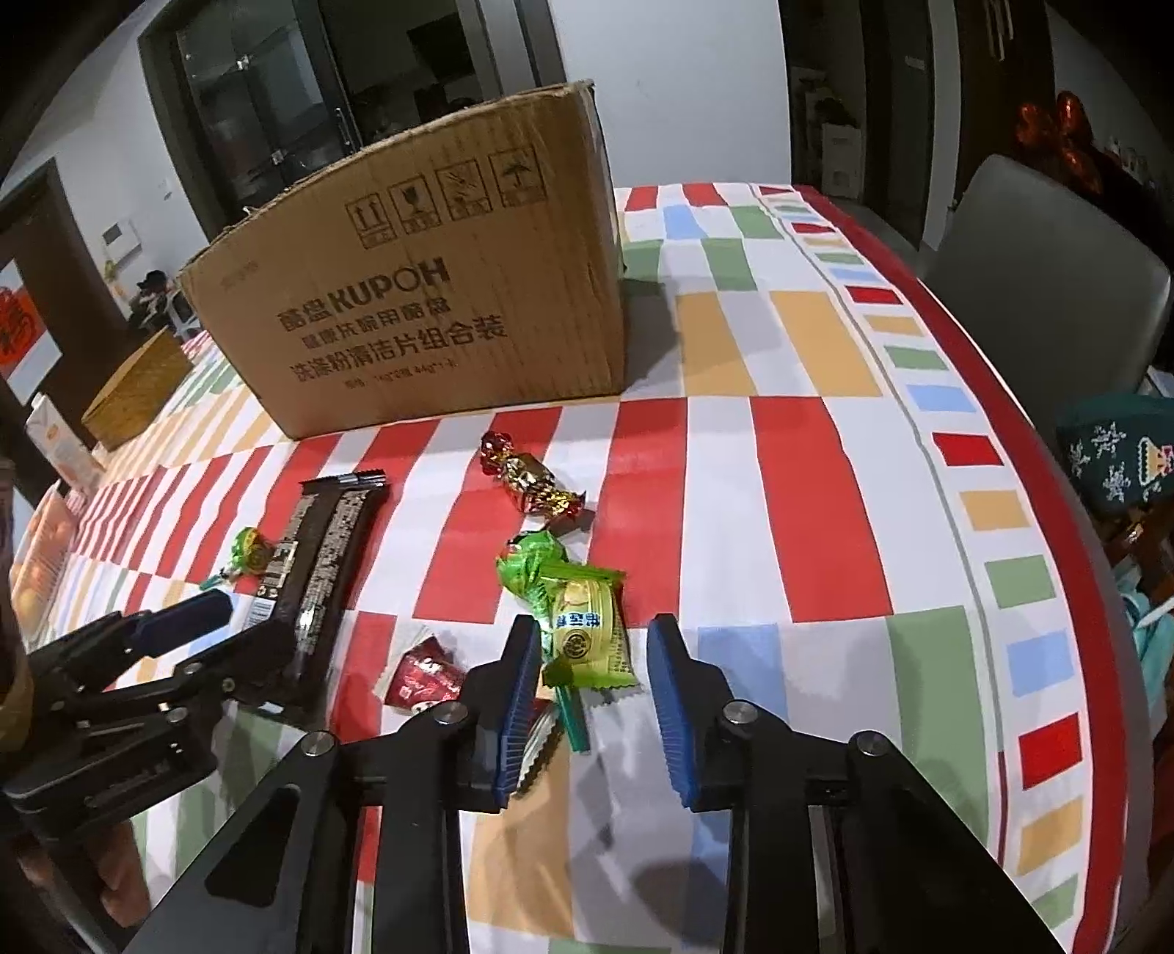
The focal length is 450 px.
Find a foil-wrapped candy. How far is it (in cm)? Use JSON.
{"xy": [523, 475], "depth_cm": 18.1}
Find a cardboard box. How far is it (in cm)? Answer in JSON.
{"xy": [442, 269], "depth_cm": 16.6}
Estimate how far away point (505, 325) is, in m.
0.192
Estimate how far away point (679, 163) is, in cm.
100.4
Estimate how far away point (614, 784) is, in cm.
12.3
